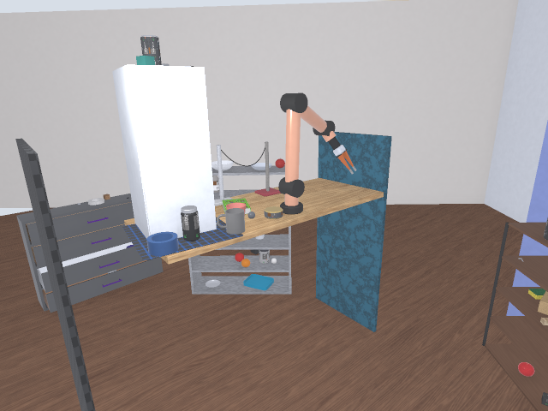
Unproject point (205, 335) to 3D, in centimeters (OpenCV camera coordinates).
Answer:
(-44.0, 82.8, 218.9)

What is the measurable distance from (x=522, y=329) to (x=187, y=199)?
1.911 metres

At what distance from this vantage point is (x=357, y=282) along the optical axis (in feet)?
7.241

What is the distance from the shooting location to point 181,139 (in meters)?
1.248

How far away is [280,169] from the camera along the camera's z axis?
245.4 centimetres

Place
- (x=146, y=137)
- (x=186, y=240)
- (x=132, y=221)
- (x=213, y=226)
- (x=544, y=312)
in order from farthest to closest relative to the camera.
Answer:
(x=544, y=312), (x=132, y=221), (x=213, y=226), (x=186, y=240), (x=146, y=137)

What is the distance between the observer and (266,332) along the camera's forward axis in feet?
7.219

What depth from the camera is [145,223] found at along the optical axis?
128.7 centimetres

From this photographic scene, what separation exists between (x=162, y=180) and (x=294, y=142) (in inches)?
23.29

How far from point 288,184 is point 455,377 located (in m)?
1.377

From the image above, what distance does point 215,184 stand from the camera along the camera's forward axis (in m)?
2.574

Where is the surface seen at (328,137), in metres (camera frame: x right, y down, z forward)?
(0.294, -0.368, 1.854)

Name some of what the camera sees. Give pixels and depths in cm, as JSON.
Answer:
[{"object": "jar", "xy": [190, 223], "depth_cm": 126.8}, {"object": "mug", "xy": [233, 221], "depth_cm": 134.1}, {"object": "can", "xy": [273, 212], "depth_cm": 150.7}]

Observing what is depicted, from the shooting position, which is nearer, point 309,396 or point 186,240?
point 186,240

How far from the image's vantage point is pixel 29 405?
5.597ft

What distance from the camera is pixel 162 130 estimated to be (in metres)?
1.204

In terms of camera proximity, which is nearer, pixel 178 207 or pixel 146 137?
pixel 146 137

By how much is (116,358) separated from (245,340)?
759 mm
